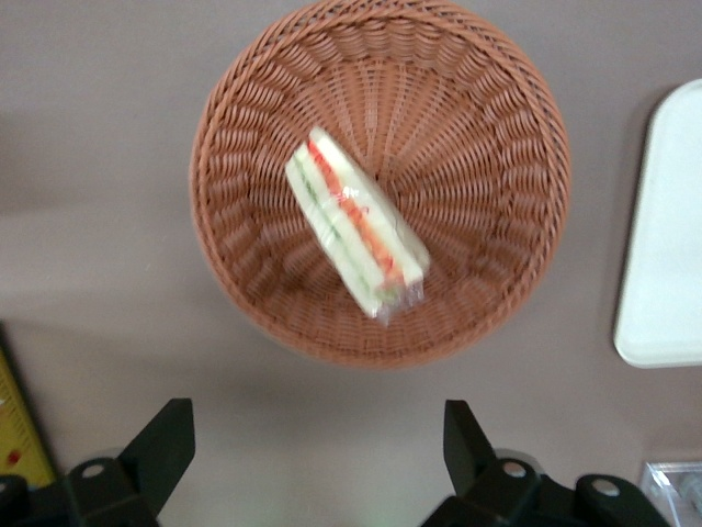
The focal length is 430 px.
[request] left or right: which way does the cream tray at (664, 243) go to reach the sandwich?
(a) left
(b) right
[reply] a
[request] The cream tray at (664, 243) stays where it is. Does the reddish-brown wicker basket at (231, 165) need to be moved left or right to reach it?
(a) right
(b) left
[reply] a
